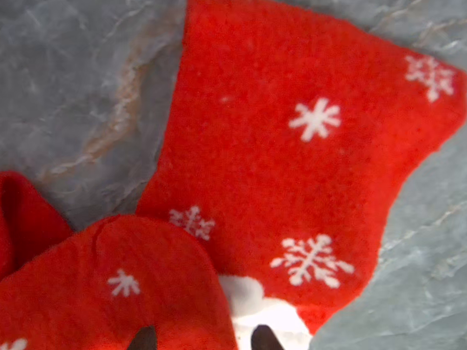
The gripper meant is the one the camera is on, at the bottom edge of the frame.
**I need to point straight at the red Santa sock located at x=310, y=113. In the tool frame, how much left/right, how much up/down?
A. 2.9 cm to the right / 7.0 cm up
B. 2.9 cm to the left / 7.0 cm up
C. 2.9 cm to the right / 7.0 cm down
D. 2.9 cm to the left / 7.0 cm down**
A

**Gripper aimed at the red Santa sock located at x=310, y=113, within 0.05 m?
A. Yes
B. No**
B

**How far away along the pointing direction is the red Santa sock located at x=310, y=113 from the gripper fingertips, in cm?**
1.1 cm

